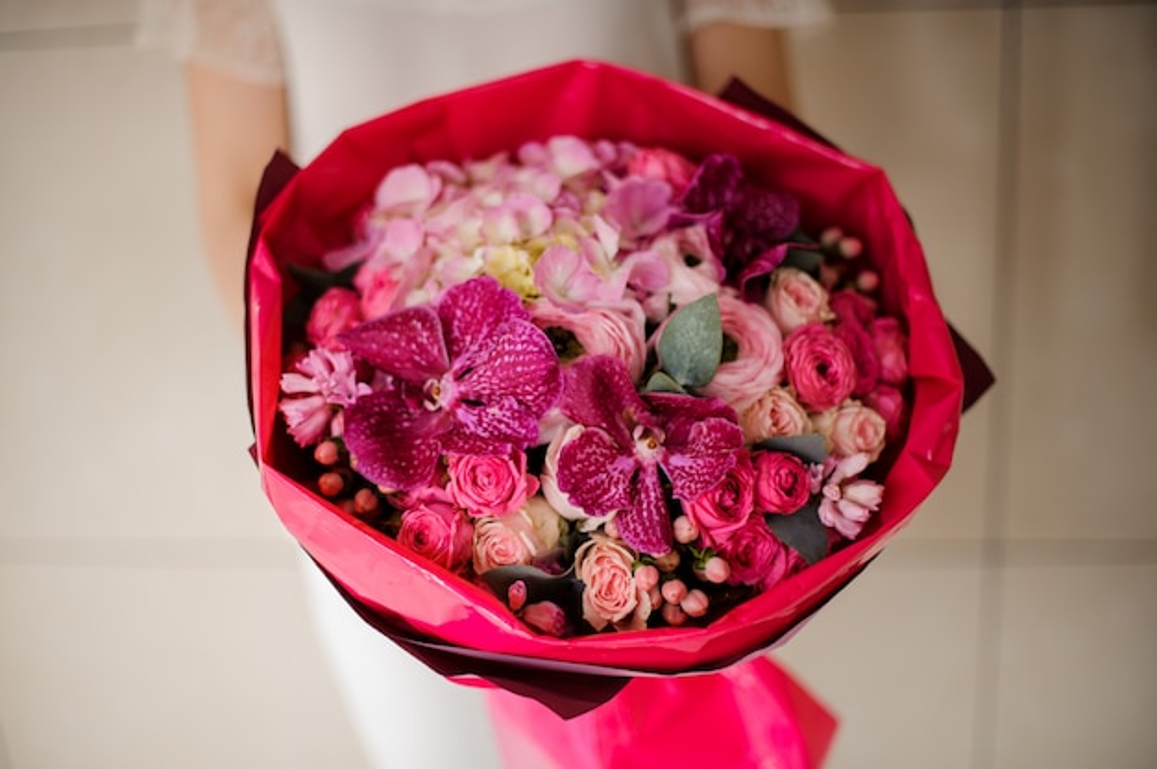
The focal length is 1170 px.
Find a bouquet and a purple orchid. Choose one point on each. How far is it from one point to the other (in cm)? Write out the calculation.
Bouquet: at (590, 378), depth ≈ 49.0 cm
Purple orchid: at (450, 383), depth ≈ 50.4 cm
Gap in the image plane ≈ 6.0 cm
Depth gap = 50.4 - 49.0 = 1.4 cm
Total distance = √(gap in the image plane² + depth gap²) = √(6.0² + 1.4²) = 6.2 cm
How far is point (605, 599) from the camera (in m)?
0.491
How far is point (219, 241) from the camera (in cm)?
74.6
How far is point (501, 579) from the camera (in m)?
0.498
